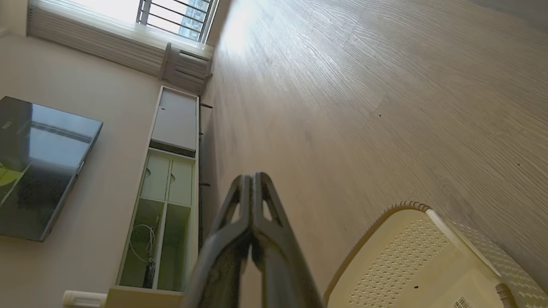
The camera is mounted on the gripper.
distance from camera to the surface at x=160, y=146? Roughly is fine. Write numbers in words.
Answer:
Two hundred four centimetres
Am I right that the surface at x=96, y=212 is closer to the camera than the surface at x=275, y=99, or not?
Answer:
No
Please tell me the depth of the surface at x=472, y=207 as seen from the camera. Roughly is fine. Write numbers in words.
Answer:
Fifty-two centimetres
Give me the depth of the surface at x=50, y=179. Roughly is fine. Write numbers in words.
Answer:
One hundred seventy-six centimetres
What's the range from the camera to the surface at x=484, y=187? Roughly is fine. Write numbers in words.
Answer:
Fifty-one centimetres
